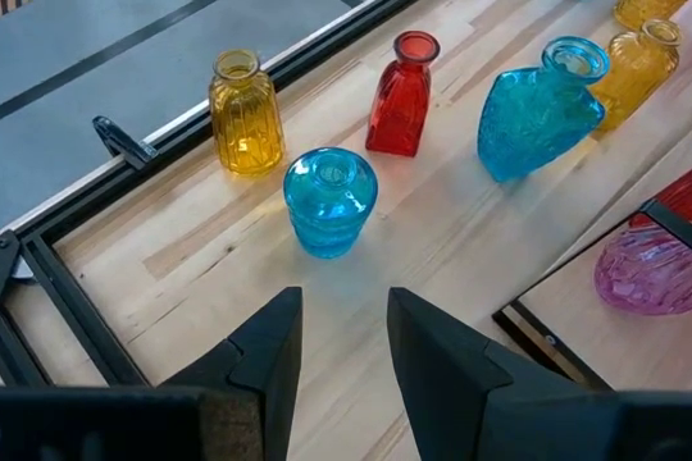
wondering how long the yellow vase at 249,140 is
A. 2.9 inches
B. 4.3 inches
B.
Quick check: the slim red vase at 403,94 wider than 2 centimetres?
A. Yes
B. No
A.
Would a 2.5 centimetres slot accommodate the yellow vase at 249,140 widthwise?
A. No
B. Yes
A.
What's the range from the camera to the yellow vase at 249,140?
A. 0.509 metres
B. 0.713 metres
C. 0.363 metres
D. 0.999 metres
C.
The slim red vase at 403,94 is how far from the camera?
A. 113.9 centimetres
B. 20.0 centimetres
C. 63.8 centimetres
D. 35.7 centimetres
D.
